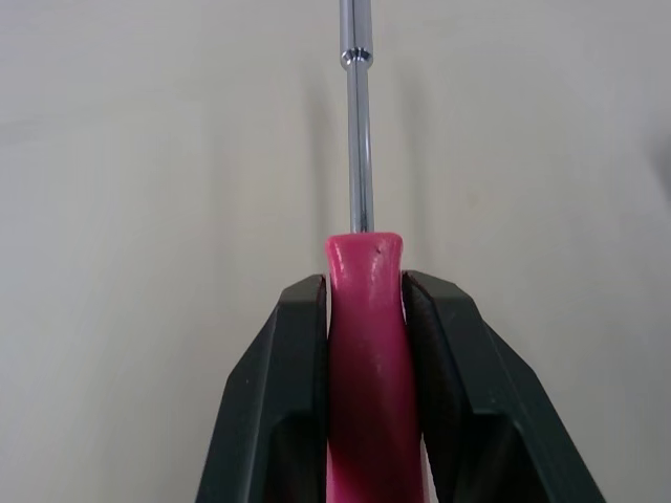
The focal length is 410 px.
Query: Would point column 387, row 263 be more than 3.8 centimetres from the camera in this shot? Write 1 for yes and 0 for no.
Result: 1
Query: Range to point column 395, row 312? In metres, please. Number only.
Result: 0.08
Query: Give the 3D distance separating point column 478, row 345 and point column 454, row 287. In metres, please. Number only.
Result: 0.02
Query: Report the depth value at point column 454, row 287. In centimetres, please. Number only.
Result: 8
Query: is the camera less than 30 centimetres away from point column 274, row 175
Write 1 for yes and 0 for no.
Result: 1
